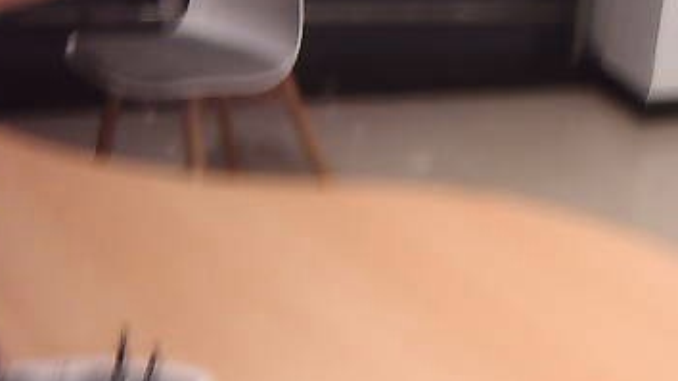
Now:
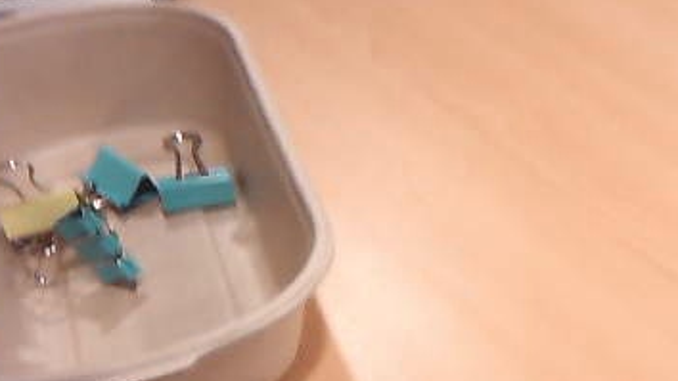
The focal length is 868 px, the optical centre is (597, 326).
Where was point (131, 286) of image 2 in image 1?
out of view
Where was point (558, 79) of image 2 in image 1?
out of view
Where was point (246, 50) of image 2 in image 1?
out of view
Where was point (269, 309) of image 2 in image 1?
out of view
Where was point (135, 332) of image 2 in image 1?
out of view
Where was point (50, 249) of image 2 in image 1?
out of view
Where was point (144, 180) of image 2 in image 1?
out of view
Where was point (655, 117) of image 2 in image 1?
out of view
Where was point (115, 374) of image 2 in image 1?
out of view
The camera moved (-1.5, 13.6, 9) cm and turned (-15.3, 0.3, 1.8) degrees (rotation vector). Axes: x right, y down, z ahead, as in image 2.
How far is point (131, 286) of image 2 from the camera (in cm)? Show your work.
Same point in image 1: out of view, so can't triangulate
Depth by eye ~ 30.5 cm
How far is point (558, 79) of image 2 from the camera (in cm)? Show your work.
Same point in image 1: out of view, so can't triangulate
Depth by eye ~ 41.4 cm
